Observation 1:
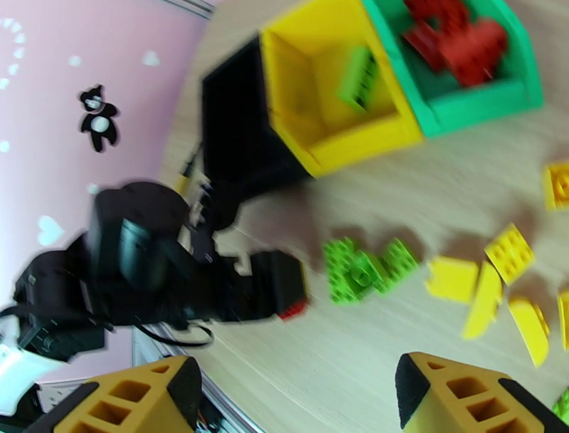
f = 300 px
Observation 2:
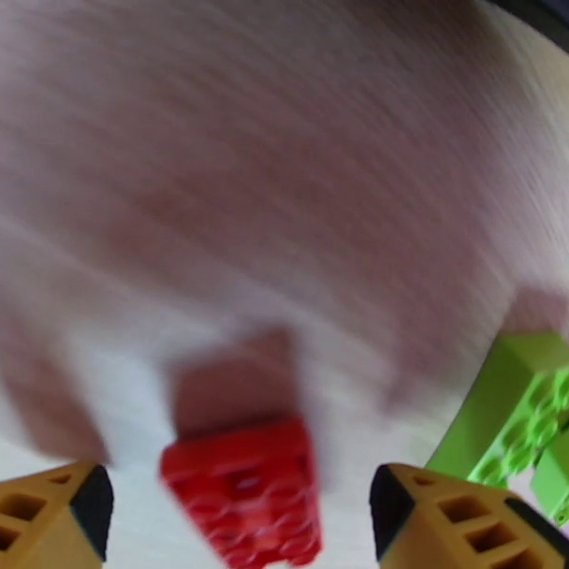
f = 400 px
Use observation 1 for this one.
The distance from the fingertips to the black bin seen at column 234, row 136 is 34.9cm.
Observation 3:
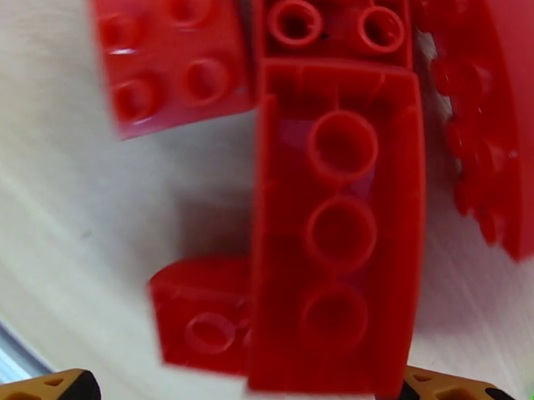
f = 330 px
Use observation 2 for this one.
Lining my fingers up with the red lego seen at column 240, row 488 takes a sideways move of 0.2cm left.
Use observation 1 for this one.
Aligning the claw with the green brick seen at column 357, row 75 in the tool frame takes 5.9cm right and 9.4cm up.
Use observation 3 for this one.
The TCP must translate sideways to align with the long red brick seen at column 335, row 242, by 1.6cm right.
